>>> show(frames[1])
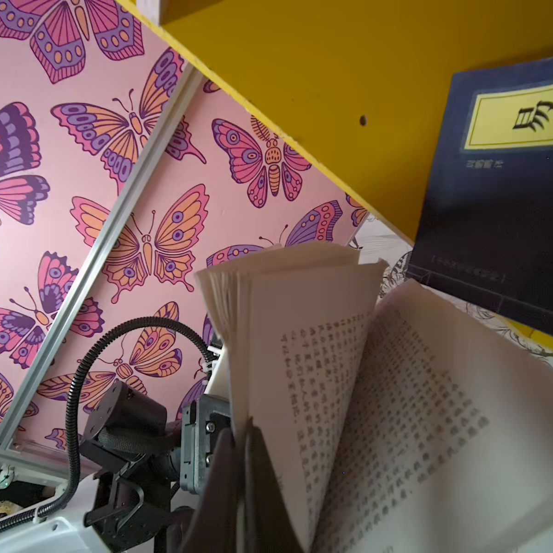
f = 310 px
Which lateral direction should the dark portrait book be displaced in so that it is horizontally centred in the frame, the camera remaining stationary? left
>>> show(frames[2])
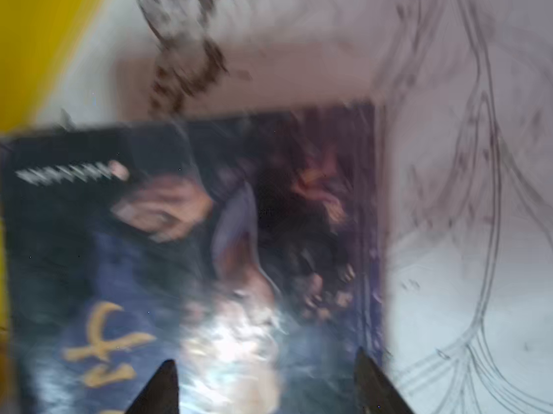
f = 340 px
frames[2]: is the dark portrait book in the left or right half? left
